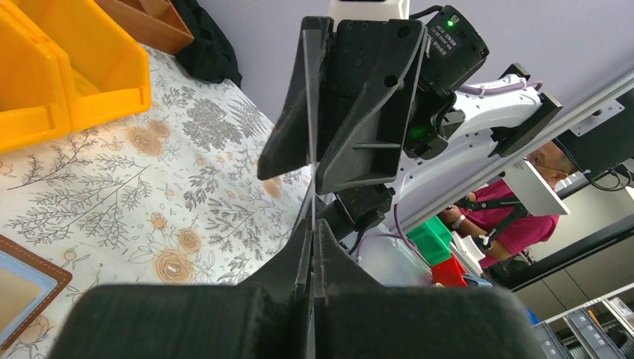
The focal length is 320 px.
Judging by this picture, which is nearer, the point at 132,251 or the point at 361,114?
the point at 361,114

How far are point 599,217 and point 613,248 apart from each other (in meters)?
0.440

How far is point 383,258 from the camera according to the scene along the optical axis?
738 millimetres

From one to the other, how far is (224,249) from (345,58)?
0.873 ft

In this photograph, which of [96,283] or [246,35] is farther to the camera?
[246,35]

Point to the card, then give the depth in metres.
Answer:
(309, 149), 0.213 metres

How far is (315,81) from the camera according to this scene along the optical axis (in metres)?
0.204

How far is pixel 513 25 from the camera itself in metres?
0.683

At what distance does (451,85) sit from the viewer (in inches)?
11.25

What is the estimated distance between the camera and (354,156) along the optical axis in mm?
182

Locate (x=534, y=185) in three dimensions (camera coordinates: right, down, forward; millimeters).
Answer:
(693, 9, 1023)

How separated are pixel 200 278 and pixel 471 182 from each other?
0.726m

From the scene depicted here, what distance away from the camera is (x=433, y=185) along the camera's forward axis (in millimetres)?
844

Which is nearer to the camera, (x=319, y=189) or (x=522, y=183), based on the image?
(x=319, y=189)

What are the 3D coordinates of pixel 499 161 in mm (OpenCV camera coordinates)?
(456, -53, 807)

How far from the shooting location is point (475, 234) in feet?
4.764

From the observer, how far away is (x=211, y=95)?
1.987 ft

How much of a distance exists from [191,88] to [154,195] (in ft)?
0.916
